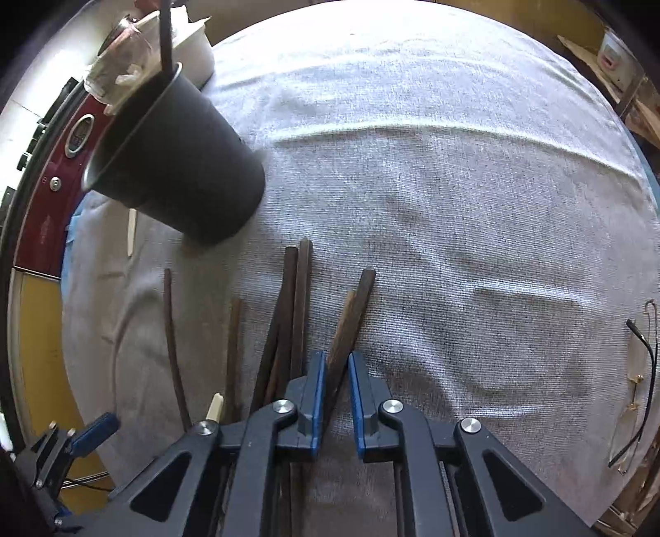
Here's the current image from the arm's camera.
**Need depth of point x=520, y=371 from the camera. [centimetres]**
It's roughly 10.5 cm from the lens.

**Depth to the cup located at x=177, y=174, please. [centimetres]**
9.6 cm or so.

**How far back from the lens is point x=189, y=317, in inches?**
Looks like 6.3 in.

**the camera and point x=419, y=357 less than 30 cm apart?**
Yep.

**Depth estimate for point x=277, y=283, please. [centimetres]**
About 14.6 cm from the camera.

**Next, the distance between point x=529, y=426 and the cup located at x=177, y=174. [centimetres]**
Roughly 23.1 cm.

